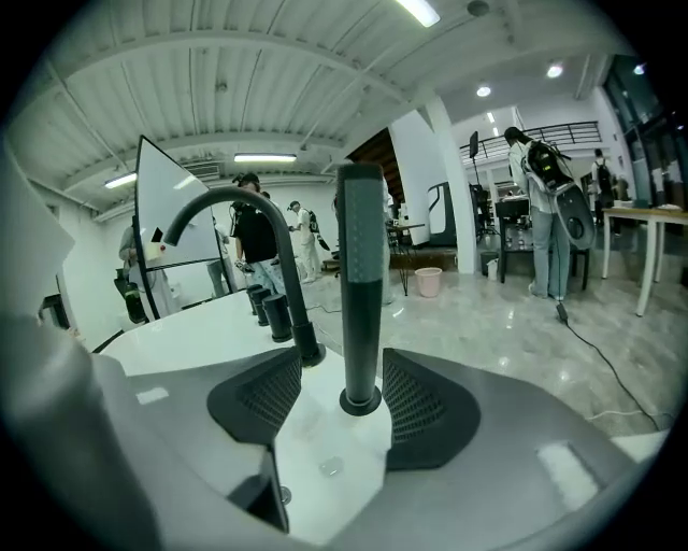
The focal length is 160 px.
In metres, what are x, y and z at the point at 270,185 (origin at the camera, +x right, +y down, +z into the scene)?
(-1.807, -2.073, 3.559)

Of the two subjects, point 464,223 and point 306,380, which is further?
point 464,223

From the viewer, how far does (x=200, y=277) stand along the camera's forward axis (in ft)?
9.073

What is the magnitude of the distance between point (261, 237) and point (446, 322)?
165.7 cm

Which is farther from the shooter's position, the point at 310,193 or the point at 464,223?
the point at 310,193

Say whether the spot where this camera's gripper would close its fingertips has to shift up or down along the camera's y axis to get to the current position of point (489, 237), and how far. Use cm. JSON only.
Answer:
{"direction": "up", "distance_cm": 45.7}

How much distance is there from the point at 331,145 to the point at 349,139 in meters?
0.389

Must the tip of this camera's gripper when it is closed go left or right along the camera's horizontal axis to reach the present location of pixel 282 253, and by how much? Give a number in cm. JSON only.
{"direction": "left", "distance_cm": 8.0}

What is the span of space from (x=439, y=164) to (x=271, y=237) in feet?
10.477

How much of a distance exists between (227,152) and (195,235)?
7.490ft

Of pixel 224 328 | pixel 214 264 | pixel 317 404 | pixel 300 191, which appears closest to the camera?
pixel 317 404

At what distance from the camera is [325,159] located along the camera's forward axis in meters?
3.468

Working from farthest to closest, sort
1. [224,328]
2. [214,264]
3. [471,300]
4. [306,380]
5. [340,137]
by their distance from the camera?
[340,137], [214,264], [471,300], [224,328], [306,380]

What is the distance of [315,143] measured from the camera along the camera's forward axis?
8.550ft

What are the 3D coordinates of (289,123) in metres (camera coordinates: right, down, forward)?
(-0.883, -2.409, 2.059)

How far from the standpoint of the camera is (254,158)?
2.289 metres

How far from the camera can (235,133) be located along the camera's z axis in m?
1.829

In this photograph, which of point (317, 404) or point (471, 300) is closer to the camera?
point (317, 404)

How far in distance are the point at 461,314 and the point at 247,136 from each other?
3617 millimetres

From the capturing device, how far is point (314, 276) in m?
3.164

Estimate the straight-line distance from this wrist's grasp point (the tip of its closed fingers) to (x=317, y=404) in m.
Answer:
0.099

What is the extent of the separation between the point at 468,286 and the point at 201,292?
4538 mm

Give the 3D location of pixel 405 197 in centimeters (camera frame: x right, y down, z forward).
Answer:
(103.6, -118.9, 245.7)

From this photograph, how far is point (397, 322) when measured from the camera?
1212 millimetres

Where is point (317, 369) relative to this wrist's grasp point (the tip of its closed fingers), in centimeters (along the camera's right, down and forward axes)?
(-2.7, 8.1, 8.7)

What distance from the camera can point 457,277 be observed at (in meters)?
1.746

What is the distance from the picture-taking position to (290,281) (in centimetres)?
22.0
